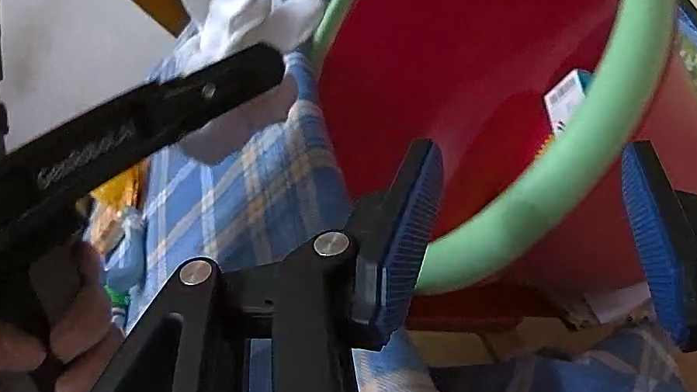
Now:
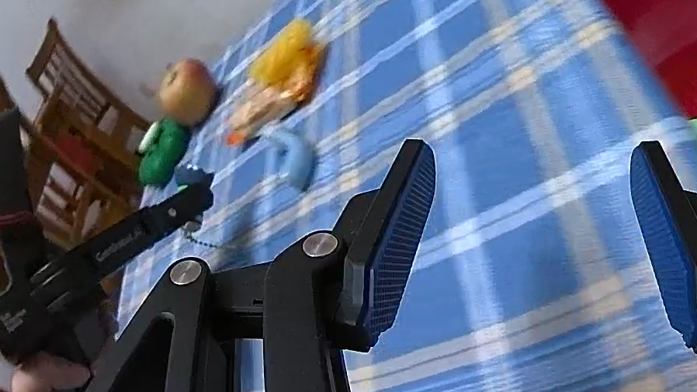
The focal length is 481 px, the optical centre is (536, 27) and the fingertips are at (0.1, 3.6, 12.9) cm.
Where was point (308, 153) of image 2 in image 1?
[143, 266]
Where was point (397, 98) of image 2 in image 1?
[186, 221]
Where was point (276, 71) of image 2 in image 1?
[111, 193]
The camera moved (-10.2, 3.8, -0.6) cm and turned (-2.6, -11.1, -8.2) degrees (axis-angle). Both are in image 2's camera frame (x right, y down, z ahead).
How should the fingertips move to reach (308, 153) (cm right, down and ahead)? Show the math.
Same point in image 1: (143, 266)
Lens distortion: too large to triangulate
Estimated depth: about 26.6 cm
Right of the camera: about -14.1 cm
Down from the camera: about 7.8 cm
From the fingertips = (right, down, depth) - fingertips = (-14.1, 7.8, 26.6) - (0.1, 3.6, 12.9) = (-14.2, 4.2, 13.7) cm
Between the fingers? no
